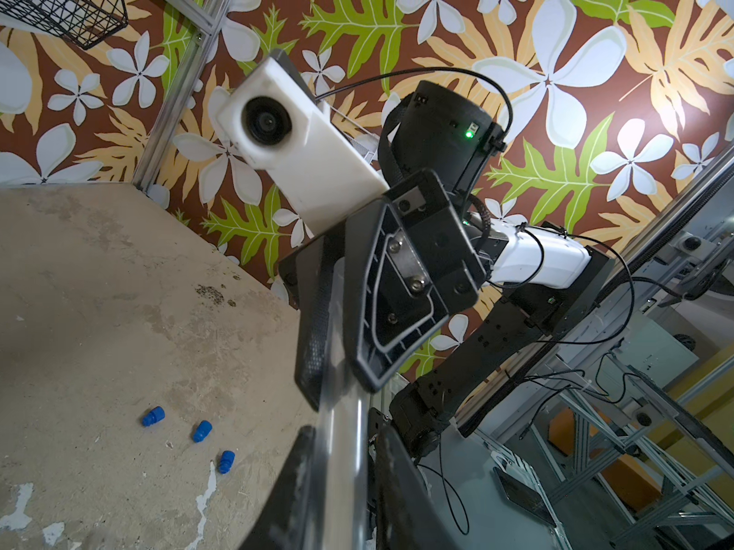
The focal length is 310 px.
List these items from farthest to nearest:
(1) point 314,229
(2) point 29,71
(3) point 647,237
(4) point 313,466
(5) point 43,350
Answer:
(3) point 647,237
(2) point 29,71
(5) point 43,350
(1) point 314,229
(4) point 313,466

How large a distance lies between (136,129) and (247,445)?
68.5 cm

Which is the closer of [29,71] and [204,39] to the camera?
[29,71]

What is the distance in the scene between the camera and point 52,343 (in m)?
0.34

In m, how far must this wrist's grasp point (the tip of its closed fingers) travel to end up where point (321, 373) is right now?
0.02

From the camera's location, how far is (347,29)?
2.109 ft

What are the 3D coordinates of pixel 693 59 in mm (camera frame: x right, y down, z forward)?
(601, -374, 610)

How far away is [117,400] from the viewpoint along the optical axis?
0.34m

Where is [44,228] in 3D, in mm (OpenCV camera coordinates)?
(-503, -67, 445)

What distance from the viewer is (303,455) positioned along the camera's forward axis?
7.9 cm

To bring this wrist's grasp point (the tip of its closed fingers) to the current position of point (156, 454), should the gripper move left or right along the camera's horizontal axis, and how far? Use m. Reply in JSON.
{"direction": "left", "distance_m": 0.229}

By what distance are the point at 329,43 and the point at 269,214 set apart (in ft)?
1.25

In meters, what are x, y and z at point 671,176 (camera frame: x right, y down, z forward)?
(0.618, -0.189, 0.671)

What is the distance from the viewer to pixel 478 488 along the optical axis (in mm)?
686

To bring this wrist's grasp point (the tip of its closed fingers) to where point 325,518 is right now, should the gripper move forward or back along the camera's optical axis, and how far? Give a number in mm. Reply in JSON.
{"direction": "back", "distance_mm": 26}

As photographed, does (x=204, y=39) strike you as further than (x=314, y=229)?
Yes

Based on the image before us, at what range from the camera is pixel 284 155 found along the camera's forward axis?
0.14m

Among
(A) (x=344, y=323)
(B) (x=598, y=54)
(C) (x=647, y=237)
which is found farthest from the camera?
(C) (x=647, y=237)

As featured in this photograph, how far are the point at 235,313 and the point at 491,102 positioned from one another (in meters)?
0.66

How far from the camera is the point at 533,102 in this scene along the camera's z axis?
0.65 m

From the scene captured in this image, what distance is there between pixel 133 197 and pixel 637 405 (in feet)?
3.98

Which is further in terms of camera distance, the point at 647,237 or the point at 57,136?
the point at 647,237

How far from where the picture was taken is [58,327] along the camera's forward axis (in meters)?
0.35

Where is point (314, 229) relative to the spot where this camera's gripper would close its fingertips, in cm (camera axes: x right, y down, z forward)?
(-2.4, -7.4, 8.0)

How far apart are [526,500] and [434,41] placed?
989 mm

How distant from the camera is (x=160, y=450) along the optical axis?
33.6 centimetres

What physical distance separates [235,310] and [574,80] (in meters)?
0.80
